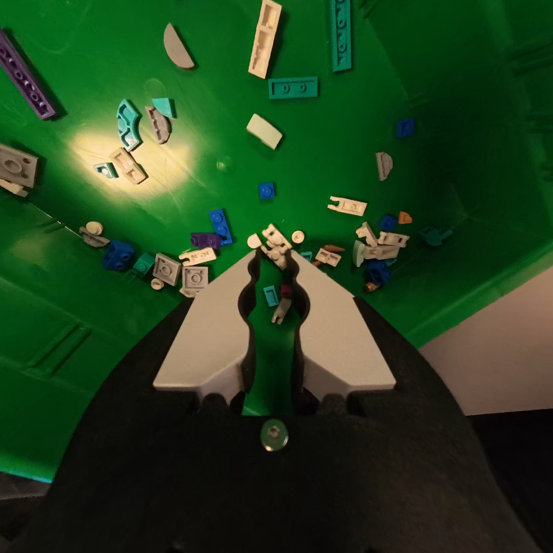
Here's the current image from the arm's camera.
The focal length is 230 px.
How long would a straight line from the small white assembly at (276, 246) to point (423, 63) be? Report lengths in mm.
109 millimeters
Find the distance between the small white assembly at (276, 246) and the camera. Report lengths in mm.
151 millimeters
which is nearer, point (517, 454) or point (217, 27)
Point (217, 27)
